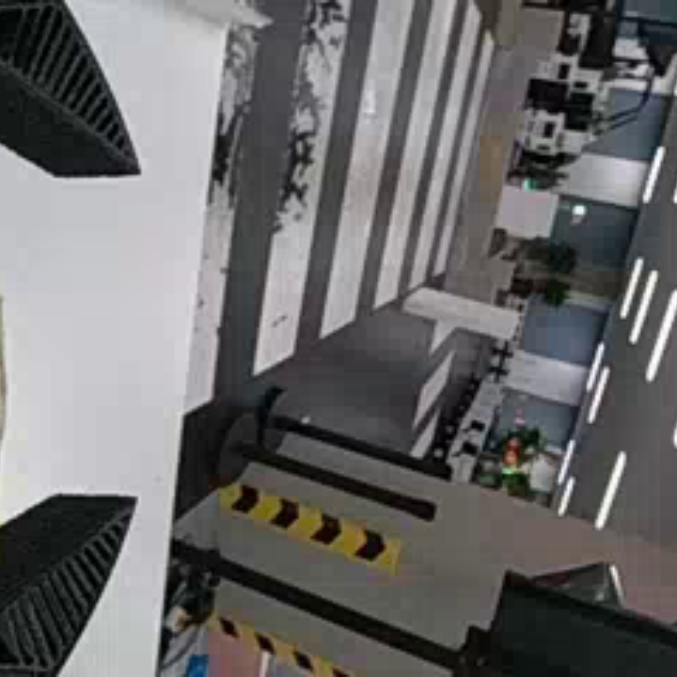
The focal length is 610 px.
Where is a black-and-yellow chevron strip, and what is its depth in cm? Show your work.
Pixel: (300, 520)
Endpoints: (221, 491), (398, 558)
Apparent span = sqrt((398 - 221)^2 + (558 - 491)^2) = 189 px
Physical span ≈ 78.7 cm
Distance from the camera = focal length * physical span / apparent span = 610 * 78.7 / 189 = 254.0 cm
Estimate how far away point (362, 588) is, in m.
2.273
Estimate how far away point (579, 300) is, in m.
13.678
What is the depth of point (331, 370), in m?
3.640
